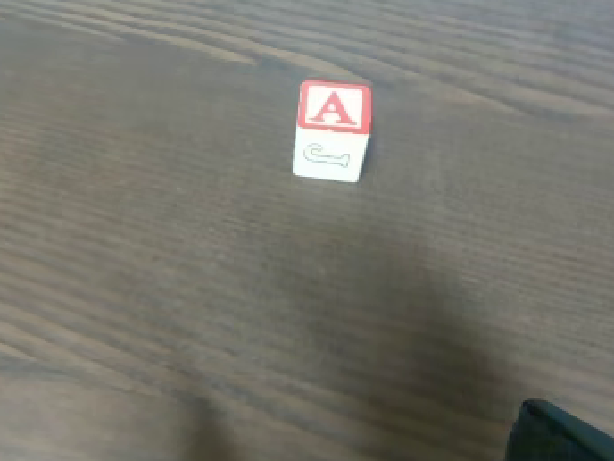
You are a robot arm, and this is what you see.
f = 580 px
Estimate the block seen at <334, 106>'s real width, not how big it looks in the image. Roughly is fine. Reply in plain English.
The block seen at <334, 106> measures 3 centimetres across.
